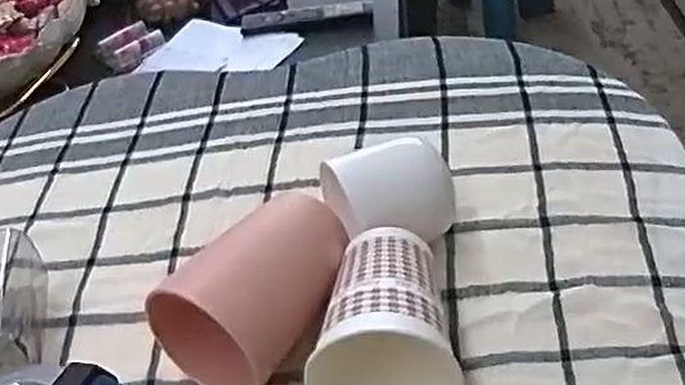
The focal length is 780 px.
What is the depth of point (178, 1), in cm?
91.0
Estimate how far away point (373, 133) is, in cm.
56.2
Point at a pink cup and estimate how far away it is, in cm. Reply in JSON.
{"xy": [231, 313], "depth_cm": 35.0}
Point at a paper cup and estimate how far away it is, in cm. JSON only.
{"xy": [386, 370], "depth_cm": 34.9}
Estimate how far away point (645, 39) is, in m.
1.626
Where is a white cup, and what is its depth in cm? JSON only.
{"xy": [400, 182], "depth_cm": 43.1}
